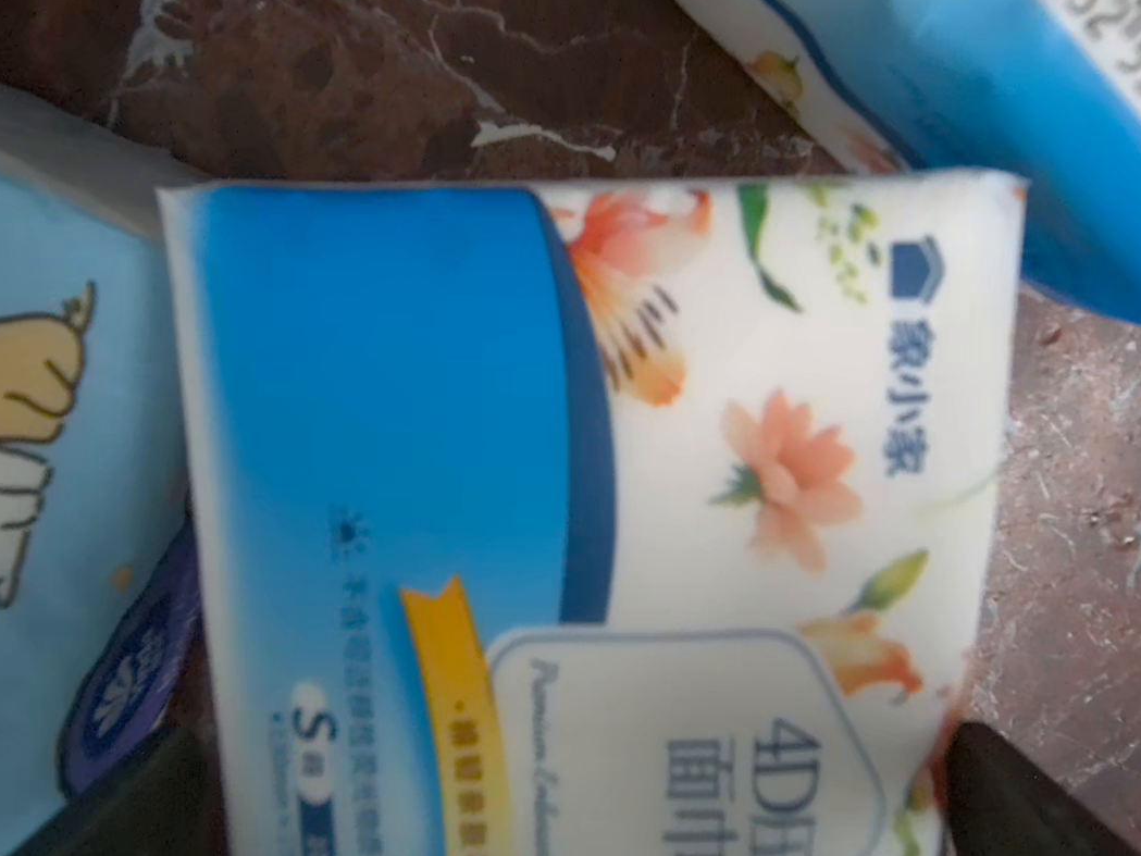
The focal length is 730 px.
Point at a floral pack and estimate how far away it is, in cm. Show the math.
Location: (593, 436)
Opposite edges: (205, 601), (980, 588)
Span in the image = √((980 − 205)² + (601 − 588)²) = 775 px
Physical span ≈ 8.2 cm
Distance = focal length × physical span / span in the image = 730 × 8.2 / 775 = 7.7 cm
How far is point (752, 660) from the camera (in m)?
0.07
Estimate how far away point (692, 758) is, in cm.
7.7
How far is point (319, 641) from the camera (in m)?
0.08
